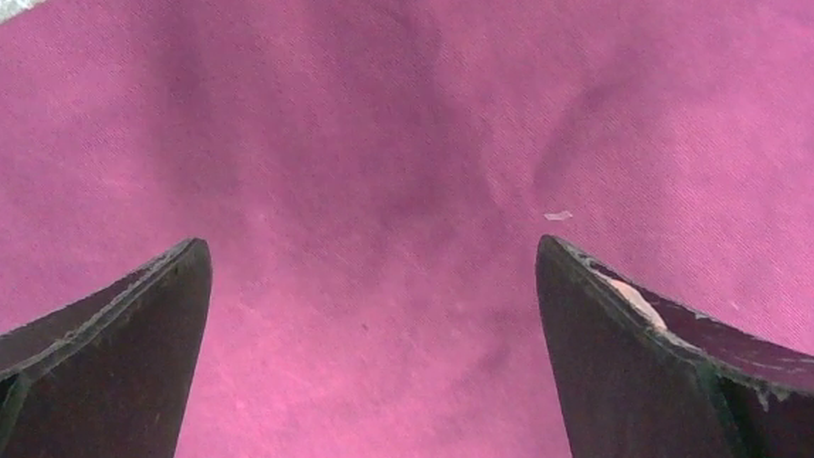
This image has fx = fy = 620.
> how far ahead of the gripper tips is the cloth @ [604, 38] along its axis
4.9 cm
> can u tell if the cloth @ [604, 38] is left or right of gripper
right
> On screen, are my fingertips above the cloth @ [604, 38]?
no
